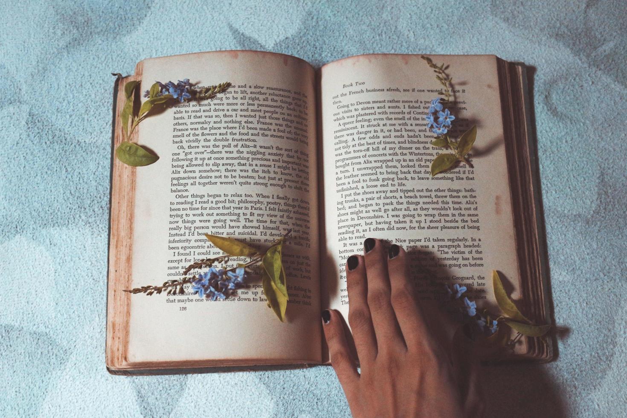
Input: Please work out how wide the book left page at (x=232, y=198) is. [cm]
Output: Somewhere near 11.5 cm.
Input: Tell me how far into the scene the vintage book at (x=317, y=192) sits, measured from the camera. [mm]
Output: I'd estimate 419 mm.
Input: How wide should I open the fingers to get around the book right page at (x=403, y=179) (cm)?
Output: 12.3 cm, roughly.
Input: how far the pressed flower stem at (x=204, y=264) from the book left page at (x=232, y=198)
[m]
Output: About 0.044 m.
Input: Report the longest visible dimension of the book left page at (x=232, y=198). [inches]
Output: It measures roughly 7.7 in.
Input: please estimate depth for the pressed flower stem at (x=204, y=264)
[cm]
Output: The pressed flower stem at (x=204, y=264) sits about 39.4 cm away.
